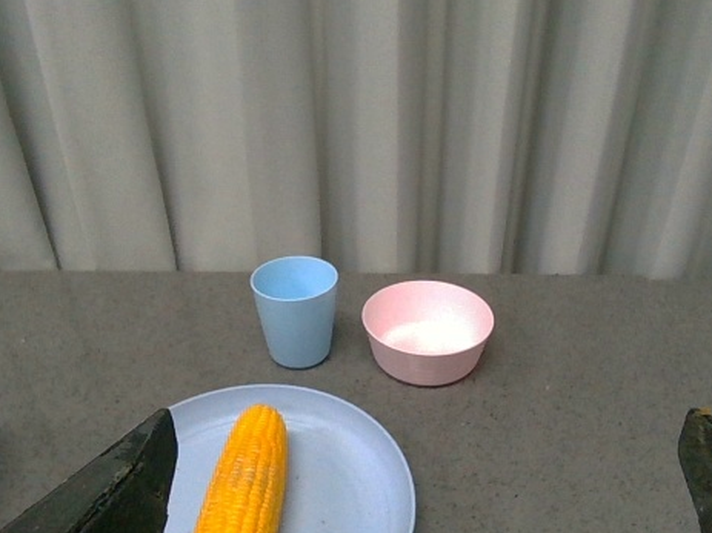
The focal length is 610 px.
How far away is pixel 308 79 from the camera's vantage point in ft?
2.06

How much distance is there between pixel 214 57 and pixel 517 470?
46.6 centimetres

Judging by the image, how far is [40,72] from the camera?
0.62 meters

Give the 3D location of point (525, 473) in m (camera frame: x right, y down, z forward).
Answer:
(0.126, 0.155, 0.447)

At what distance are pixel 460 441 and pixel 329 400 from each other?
108 mm

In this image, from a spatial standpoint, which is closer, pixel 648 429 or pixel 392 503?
pixel 392 503

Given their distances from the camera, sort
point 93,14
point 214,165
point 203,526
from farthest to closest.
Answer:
point 214,165
point 93,14
point 203,526

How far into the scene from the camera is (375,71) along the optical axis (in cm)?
62.0

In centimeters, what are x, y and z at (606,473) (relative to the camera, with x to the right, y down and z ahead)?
(18.6, 15.4, 44.4)

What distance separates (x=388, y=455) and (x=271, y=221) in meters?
0.34

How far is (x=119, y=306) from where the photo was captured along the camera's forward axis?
662 millimetres

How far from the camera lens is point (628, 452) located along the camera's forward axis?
1.523ft

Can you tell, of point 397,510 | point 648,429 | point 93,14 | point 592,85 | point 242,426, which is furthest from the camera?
point 592,85

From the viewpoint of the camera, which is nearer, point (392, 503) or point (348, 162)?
point (392, 503)

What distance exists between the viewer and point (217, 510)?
36.0 cm

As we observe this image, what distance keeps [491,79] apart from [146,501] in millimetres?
609

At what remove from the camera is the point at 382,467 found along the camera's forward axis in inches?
17.05

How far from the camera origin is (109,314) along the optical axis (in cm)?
65.0

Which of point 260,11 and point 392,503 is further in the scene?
point 260,11

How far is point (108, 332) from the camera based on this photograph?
2.039ft

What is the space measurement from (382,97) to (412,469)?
37.1 centimetres

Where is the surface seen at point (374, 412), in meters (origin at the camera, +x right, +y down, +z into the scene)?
(0.016, 0.123, 0.511)

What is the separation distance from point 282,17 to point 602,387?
451 mm
